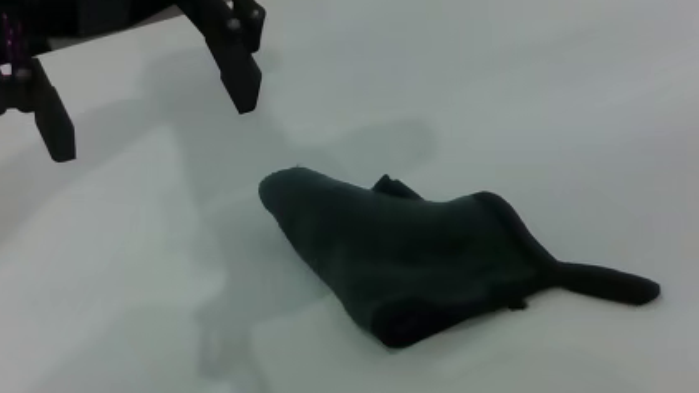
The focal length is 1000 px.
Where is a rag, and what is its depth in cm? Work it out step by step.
Pixel: (419, 254)
Edges: (294, 247), (644, 303)
Apparent size = √((644 − 294)² + (303 − 247)²) = 354 px
True size ≈ 15.9 cm
Distance from the camera = focal length × true size / apparent size = 1000 × 15.9 / 354 = 44.9 cm
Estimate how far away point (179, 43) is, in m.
0.684
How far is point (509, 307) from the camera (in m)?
0.432
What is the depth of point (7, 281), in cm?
51.0
